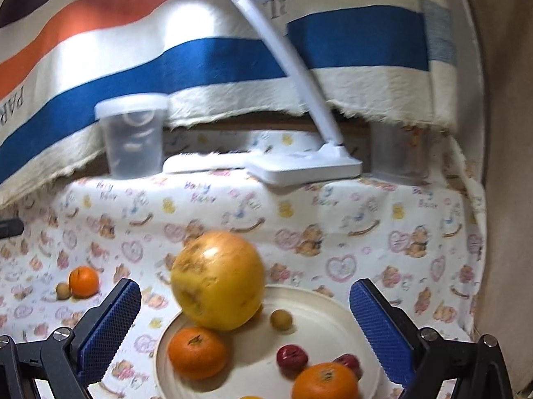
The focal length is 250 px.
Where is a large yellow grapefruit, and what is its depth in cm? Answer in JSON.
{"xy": [217, 273], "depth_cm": 19.0}
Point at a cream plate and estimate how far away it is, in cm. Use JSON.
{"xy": [324, 329], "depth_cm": 22.9}
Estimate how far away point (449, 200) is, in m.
0.237
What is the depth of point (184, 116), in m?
0.304
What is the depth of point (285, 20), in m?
0.235
